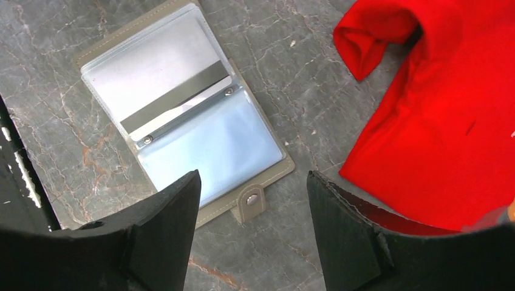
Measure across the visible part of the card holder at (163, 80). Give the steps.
Physical span ≈ 17.7 cm
Edges: (129, 23), (247, 220)
Span in the image = √((247 - 129)² + (220 - 23)²) = 230 px
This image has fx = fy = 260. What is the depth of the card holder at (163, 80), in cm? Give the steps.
Distance from the camera = focal length · physical span / span in the image = 260 · 17.7 / 230 = 20.0 cm
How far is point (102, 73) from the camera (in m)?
0.180
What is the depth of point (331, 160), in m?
0.217
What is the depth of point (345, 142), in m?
0.216
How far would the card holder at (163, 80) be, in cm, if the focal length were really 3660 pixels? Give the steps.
Distance from the camera = focal length · physical span / span in the image = 3660 · 17.7 / 230 = 281.7 cm
